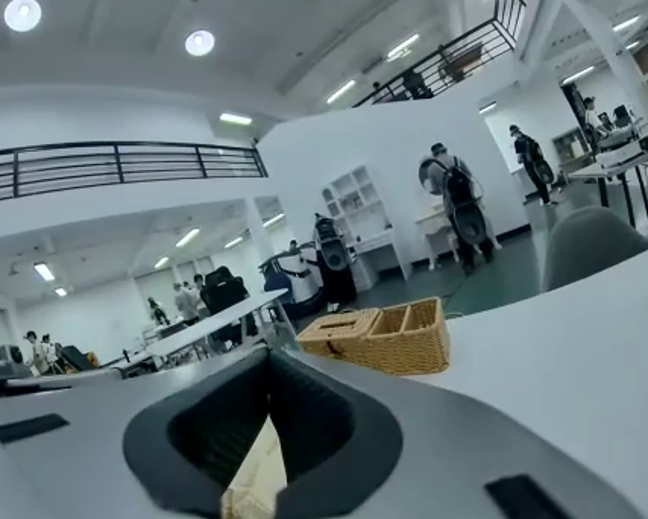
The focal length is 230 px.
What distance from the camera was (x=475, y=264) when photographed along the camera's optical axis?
279.2cm

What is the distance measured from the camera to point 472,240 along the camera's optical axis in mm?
2640

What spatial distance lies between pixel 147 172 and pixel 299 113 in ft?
19.295

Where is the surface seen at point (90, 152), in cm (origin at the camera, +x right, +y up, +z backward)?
(-338.4, 156.7, -205.5)

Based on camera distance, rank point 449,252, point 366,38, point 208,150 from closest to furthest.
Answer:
point 449,252 → point 208,150 → point 366,38

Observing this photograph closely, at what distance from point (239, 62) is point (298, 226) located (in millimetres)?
4646

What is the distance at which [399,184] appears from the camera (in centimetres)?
357.9

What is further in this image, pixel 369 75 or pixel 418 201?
pixel 369 75

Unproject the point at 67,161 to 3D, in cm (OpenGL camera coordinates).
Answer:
(-356.4, 135.9, -179.4)

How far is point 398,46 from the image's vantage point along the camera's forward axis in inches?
220.71

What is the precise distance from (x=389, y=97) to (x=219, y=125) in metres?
4.850

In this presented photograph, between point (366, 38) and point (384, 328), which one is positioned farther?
point (366, 38)

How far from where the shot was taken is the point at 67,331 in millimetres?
3611

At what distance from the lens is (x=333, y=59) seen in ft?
18.271

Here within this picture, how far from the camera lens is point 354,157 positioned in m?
3.779

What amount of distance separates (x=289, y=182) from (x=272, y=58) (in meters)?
3.836

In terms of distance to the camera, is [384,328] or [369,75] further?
[369,75]

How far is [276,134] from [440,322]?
4.969 meters

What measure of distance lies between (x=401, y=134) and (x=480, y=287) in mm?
2543

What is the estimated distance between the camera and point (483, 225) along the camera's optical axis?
8.387 feet

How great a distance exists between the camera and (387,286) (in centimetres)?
356.0

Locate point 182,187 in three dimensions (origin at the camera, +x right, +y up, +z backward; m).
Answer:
(-2.245, 1.161, -3.108)

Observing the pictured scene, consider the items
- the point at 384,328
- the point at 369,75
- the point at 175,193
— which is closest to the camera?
the point at 384,328
